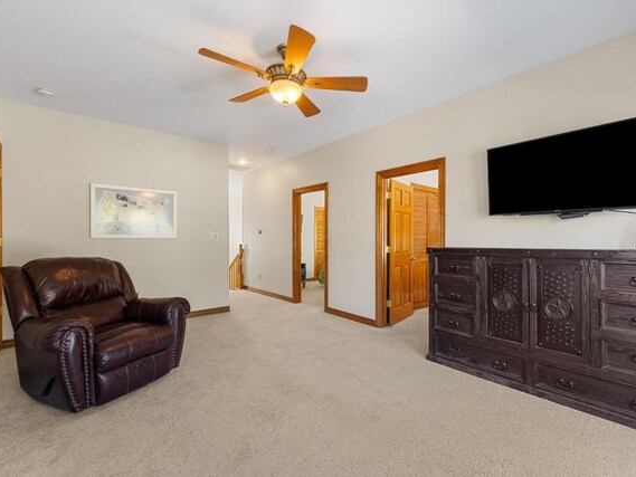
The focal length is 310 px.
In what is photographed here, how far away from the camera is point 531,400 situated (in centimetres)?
220

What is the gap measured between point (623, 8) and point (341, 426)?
3.23m

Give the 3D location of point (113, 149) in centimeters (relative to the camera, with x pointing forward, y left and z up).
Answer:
(421, 263, 116)

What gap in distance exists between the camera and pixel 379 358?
3037mm

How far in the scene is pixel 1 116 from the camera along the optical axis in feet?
11.8

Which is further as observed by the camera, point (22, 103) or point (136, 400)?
point (22, 103)

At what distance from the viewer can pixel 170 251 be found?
4605 mm

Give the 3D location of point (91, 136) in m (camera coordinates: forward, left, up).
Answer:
(4.06, 2.81, 1.26)

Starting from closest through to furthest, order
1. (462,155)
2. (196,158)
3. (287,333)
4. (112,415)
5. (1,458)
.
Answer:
(1,458)
(112,415)
(462,155)
(287,333)
(196,158)

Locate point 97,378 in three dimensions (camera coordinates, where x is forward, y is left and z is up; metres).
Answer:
(2.22, 1.49, -0.95)

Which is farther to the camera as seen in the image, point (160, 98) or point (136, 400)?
point (160, 98)

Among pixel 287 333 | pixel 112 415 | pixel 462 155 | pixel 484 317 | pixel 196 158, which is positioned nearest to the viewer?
pixel 112 415

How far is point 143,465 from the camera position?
1679 mm

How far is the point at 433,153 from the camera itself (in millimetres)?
3460

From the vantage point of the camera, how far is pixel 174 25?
2241 mm

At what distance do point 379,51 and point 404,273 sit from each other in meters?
2.86

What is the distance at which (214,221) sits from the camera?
5.00 meters

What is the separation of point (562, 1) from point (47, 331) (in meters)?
3.89

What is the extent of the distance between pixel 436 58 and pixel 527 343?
2.38 m

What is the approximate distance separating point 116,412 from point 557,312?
10.3 ft

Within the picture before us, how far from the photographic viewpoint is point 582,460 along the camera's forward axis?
160 centimetres

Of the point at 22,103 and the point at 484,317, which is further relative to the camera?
the point at 22,103

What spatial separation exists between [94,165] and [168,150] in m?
0.91
